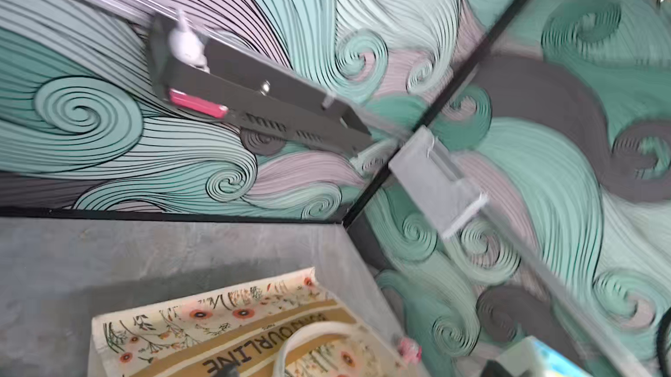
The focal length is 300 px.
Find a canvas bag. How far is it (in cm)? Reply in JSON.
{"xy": [161, 346], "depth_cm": 36.6}
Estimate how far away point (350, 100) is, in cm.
71.4
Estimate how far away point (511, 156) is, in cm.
76.2
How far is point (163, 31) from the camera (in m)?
0.382
